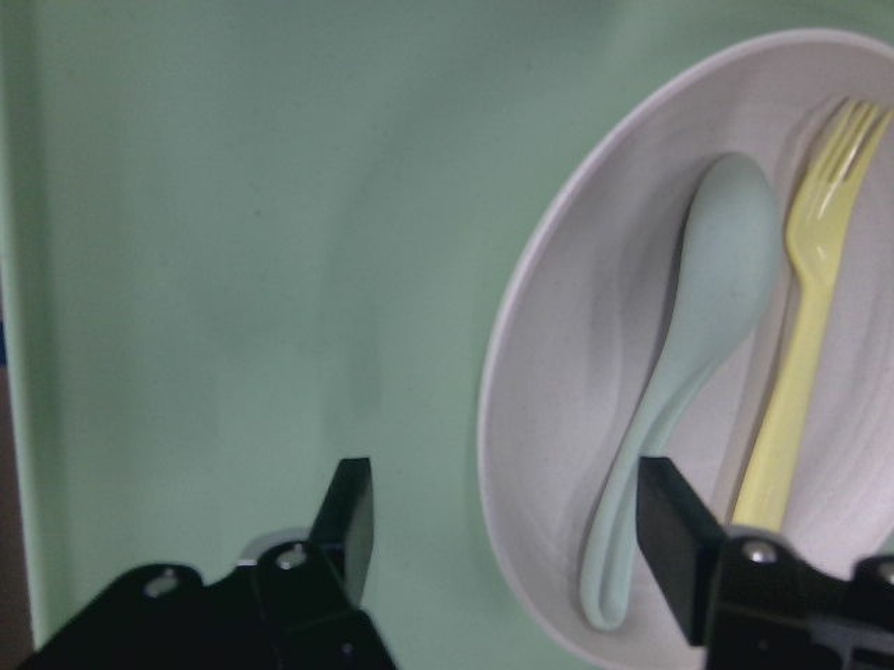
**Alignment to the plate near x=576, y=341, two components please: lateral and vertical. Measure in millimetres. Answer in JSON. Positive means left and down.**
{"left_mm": -22, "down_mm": -29}

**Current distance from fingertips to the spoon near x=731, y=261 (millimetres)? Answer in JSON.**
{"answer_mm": 95}

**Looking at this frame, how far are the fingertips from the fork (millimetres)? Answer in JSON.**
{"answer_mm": 147}

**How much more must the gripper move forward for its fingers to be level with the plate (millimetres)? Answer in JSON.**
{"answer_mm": 36}

